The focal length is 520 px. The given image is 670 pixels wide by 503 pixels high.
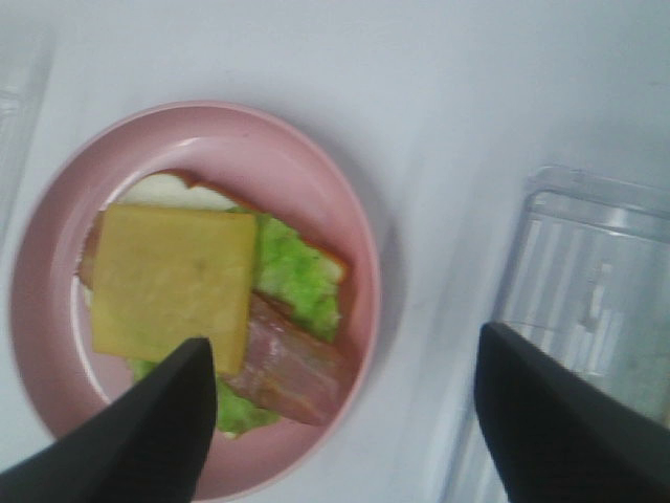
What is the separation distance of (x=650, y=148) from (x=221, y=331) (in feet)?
0.79

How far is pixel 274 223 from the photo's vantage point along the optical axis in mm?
269

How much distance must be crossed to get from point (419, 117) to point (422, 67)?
0.03 metres

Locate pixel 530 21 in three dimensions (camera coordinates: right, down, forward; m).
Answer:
(0.106, -0.114, 0.285)

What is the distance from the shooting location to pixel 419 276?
0.955ft

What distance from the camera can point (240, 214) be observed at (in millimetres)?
270

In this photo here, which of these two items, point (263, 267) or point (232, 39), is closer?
point (263, 267)

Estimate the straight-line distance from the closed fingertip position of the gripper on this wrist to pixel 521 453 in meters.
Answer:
0.04

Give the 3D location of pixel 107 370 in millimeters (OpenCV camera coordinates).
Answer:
(-134, 81, 311)

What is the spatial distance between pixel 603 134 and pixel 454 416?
0.17 m

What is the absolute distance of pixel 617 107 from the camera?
0.28 meters

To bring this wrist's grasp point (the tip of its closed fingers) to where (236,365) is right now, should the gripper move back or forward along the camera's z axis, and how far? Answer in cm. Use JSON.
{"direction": "forward", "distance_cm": 14.4}

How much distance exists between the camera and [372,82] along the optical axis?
0.30m

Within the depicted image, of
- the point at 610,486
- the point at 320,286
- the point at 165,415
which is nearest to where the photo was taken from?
the point at 610,486

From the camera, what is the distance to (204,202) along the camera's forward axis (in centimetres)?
28.1

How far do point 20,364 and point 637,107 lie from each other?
0.36 m

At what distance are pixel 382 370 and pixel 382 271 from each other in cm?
5.5

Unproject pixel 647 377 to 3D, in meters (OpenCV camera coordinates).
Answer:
(0.164, 0.076, 0.277)

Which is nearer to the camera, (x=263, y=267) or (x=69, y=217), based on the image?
(x=263, y=267)

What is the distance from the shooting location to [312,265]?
0.879 ft

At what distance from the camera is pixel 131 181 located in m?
0.31

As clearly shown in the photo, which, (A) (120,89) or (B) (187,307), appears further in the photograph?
(A) (120,89)

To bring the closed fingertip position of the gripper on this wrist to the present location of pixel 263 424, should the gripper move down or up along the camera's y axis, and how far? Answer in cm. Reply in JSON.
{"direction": "down", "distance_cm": 6.9}

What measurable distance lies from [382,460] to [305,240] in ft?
0.43

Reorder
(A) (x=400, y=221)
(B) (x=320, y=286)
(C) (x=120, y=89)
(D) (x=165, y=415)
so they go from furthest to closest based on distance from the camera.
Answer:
1. (C) (x=120, y=89)
2. (A) (x=400, y=221)
3. (B) (x=320, y=286)
4. (D) (x=165, y=415)

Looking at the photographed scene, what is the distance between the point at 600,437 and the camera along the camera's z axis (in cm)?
7.3

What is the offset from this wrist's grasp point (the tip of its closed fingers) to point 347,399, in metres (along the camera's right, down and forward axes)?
(0.006, 0.052, 0.141)
